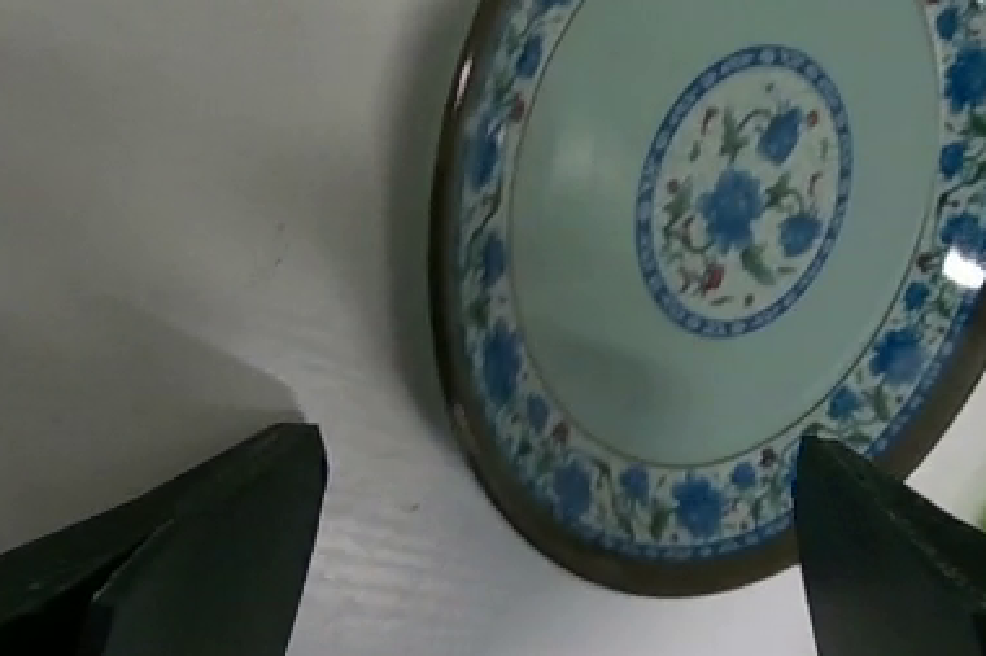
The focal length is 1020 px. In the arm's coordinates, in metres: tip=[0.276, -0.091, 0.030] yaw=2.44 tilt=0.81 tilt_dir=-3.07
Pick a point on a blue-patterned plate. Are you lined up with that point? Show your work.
Blue-patterned plate: pixel (753, 143)
Going straight down, the gripper lands at: (500, 425)
Error right in the picture ≈ 0.061 m
Error up in the picture ≈ 0.037 m
Picture right, in the arm's axes = (cos(yaw), sin(yaw)) = (cos(2.44), sin(2.44)) = (-0.764, 0.645)
Picture up, in the arm's axes = (-sin(yaw), cos(yaw)) = (-0.645, -0.764)
Move = error right × picture right + error up × picture up = 0.061 × (-0.764, 0.645) + 0.037 × (-0.645, -0.764) = (-0.070, 0.011) m
Goal = tip + move = (0.276, -0.091) + (-0.070, 0.011) = (0.206, -0.080) m
Length of the move = √((-0.070)² + 0.011²) = 0.071 m
Lined up (within 0.02 m)? 0.071 ≥ 0.02, so no
